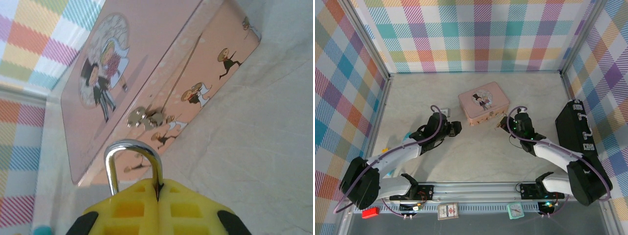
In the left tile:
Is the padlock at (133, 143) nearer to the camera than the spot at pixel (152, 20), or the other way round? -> The padlock at (133, 143).
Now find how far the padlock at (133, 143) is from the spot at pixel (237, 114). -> 13.7 centimetres.
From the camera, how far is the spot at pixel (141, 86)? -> 16.0 centimetres.
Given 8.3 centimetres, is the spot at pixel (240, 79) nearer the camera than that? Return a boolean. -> False
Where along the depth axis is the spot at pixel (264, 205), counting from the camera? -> 15.2 centimetres.
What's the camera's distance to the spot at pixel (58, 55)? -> 61.2 centimetres.
